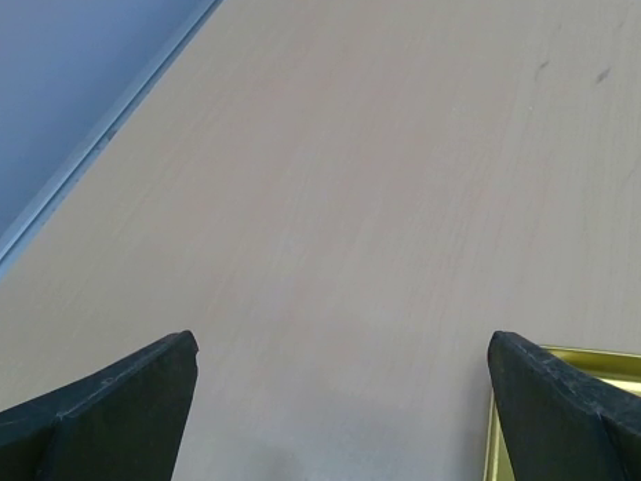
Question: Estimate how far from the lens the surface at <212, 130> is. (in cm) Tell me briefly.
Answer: From the lens, the surface at <212, 130> is about 31.4cm away.

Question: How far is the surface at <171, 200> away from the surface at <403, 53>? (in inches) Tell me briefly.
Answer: Between the surface at <171, 200> and the surface at <403, 53>, the distance is 6.5in.

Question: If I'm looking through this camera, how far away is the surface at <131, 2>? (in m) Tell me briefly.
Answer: The distance between the lens and the surface at <131, 2> is 0.380m.

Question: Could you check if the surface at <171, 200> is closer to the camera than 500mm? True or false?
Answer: true

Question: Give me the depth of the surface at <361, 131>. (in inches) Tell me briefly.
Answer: Measured from the camera, the surface at <361, 131> is 11.7in away.

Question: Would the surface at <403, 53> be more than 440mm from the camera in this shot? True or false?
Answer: false

